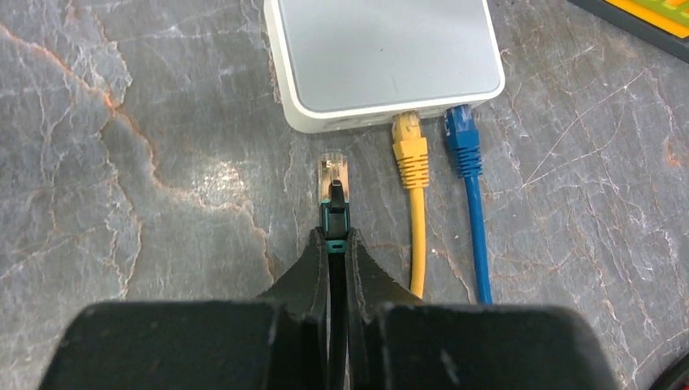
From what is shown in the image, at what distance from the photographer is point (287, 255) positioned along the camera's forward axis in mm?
151

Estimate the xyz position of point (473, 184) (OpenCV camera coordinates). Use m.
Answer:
(0.064, -0.006, 0.171)

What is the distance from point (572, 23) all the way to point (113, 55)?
0.249 m

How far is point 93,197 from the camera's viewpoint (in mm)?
133

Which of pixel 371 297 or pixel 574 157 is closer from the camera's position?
pixel 371 297

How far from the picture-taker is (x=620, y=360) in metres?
0.196

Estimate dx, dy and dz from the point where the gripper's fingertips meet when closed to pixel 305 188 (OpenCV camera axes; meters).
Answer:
(-0.015, -0.020, 0.007)

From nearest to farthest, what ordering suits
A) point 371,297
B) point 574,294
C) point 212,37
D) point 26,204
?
1. point 371,297
2. point 26,204
3. point 212,37
4. point 574,294

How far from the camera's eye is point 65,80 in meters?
0.134

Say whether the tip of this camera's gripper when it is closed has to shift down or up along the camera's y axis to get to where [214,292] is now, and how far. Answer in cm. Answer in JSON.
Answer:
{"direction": "down", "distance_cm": 2.2}

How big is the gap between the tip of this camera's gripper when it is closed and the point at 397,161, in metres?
0.046

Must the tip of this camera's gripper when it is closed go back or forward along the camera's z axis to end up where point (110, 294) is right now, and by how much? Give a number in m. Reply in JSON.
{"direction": "back", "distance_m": 0.018}

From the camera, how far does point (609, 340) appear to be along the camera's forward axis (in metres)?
0.195

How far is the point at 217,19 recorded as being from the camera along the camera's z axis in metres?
0.153

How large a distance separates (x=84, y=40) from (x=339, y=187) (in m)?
0.117

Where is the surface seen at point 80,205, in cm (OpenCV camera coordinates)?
(-9.9, 0.3, 13.2)

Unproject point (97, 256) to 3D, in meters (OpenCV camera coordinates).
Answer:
(-0.093, 0.023, 0.131)

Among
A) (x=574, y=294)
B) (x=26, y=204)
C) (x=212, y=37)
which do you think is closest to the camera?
(x=26, y=204)

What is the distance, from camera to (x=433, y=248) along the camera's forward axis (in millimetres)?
171

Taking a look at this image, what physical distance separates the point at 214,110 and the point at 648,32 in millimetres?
268

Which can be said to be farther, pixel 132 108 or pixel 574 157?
pixel 574 157

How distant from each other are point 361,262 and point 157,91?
4.35 inches

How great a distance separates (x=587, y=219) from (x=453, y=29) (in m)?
0.133

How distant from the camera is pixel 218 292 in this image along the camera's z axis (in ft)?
0.466

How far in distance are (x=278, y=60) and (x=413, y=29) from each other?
61mm

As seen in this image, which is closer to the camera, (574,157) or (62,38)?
(62,38)

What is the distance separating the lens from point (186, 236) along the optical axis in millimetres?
141
